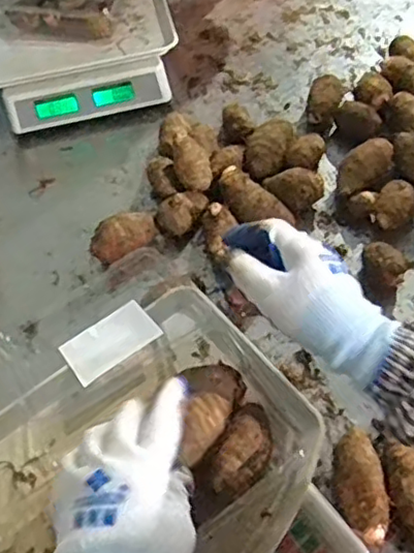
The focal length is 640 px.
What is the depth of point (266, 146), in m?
0.818
